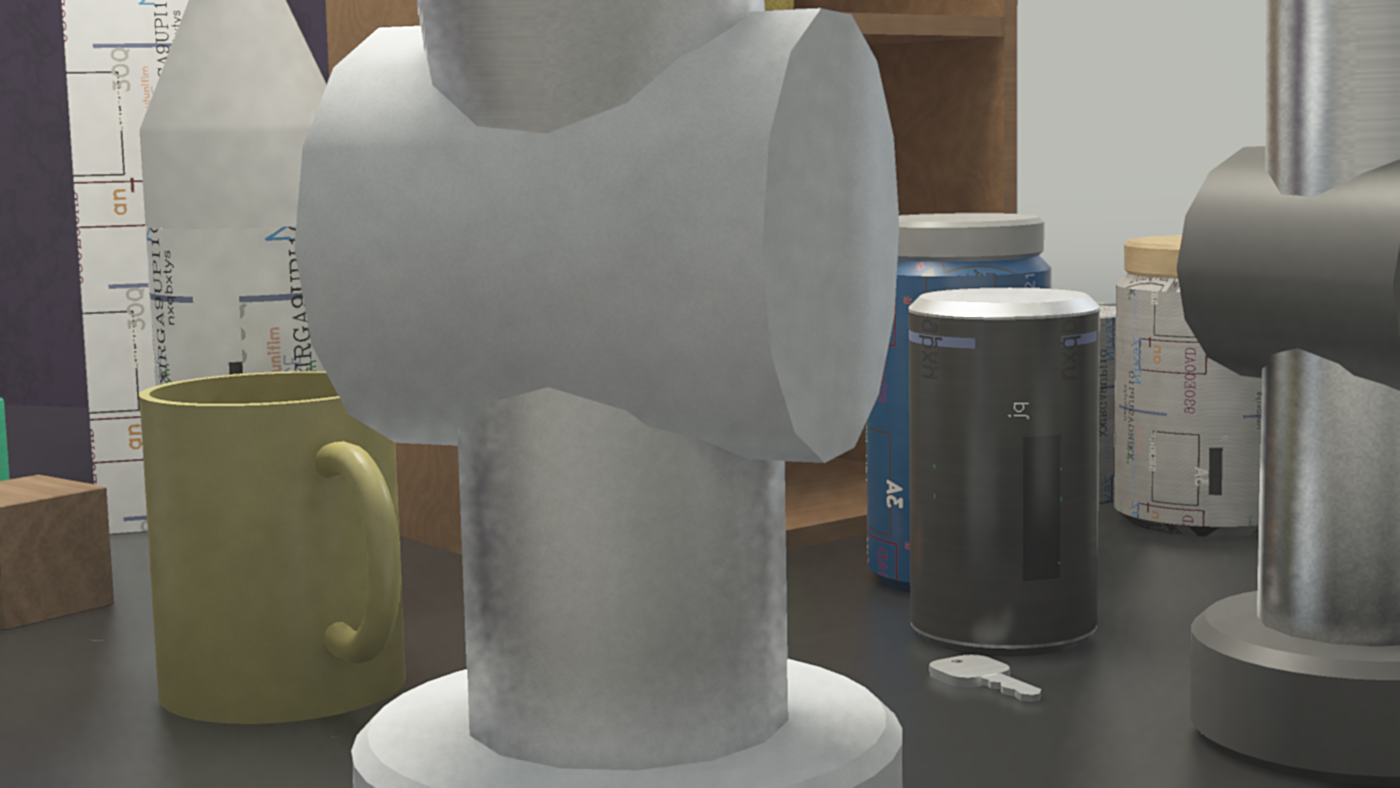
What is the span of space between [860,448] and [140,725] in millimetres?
470

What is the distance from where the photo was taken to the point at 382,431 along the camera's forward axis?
1.548 ft

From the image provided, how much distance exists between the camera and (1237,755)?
21.33 inches

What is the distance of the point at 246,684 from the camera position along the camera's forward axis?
1.950 ft

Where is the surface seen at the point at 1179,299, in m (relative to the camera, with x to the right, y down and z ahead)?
(0.207, -0.041, 0.817)

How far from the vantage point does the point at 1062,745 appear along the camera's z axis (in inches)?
22.01

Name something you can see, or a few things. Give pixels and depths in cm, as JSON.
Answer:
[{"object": "can", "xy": [1004, 469], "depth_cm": 64.0}, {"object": "mug", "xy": [270, 550], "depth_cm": 58.9}]

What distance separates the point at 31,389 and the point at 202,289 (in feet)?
12.112

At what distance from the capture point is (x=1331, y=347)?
20.44 inches

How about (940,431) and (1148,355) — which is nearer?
(940,431)

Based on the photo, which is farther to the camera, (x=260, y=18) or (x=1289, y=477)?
(x=260, y=18)

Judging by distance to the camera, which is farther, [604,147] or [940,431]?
[940,431]

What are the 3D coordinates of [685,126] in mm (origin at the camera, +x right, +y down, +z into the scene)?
(-3, -57, 405)

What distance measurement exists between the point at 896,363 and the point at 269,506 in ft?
0.839

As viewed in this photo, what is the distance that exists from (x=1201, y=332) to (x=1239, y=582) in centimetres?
22.2

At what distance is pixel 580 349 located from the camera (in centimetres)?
41.9

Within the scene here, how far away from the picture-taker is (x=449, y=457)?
32.58 inches

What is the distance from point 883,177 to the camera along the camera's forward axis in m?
0.477
